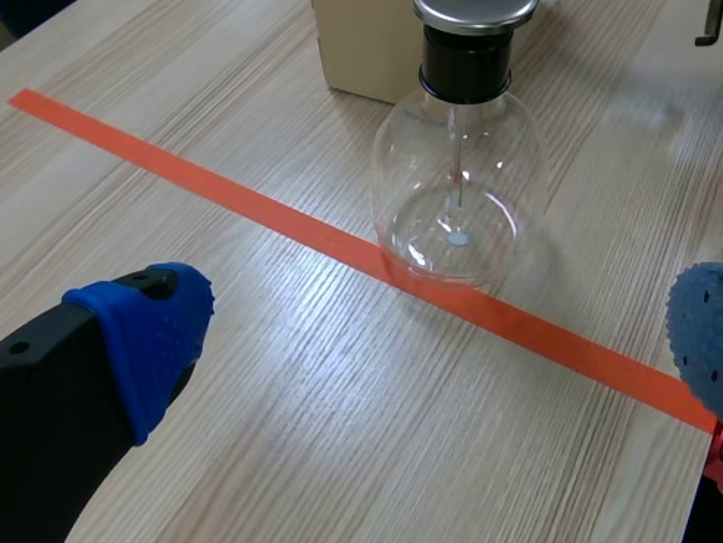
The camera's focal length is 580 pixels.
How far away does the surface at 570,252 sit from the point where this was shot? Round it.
~33 cm
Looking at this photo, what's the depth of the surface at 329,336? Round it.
~32 cm
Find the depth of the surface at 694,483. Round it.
~25 cm
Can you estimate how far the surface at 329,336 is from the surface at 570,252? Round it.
~15 cm
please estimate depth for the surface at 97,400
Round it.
~9 cm
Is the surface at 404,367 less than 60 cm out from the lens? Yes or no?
yes
